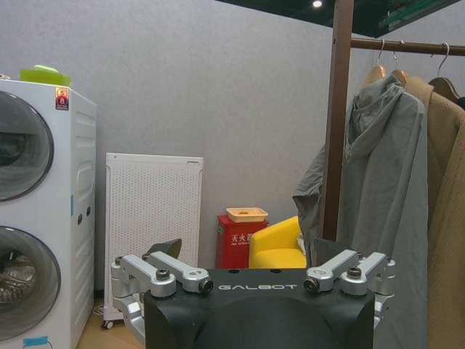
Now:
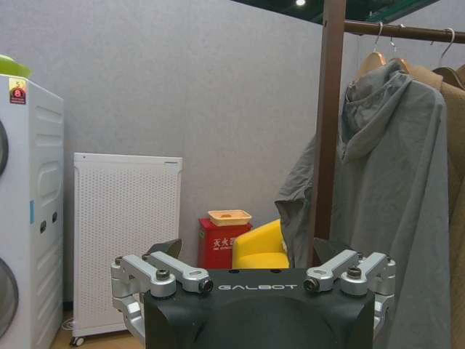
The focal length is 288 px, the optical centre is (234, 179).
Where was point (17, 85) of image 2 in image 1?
[62, 93]
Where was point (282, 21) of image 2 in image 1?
[298, 26]
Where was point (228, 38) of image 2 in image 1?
[246, 44]
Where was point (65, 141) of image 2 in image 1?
[97, 142]
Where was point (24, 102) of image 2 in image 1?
[67, 109]
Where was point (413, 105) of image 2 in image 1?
[404, 113]
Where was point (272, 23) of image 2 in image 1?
[288, 28]
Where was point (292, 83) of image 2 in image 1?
[308, 85]
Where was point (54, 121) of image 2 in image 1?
[88, 124]
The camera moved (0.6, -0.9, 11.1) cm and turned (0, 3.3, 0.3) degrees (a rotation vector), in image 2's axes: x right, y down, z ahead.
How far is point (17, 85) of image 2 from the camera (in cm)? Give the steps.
Match in image 1: (62, 93)
Lens distortion: small
Without the rotation = (62, 93) rotated by (0, -3.3, -0.3) degrees = (38, 91)
Disparity in x = 38 - 17 = 21 px
Pixels from centre = 38 - 234 = -196 px
Depth = (focal length * move right - pixels from centre * move ahead) / disparity = (288 * 0.6 - (-196) * 11.1) / 21 = (172.8 - (-2175.6)) / 21 = 2348.4 / 21 = 111.8 cm
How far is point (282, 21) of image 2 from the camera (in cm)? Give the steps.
Match in image 1: (298, 26)
Lens distortion: small
Without the rotation = (298, 26) rotated by (0, -3.3, -0.3) degrees = (280, 27)
Disparity in y = 27 - 21 = 6 px, too small to triangulate
Estimated depth: about 222.2 cm
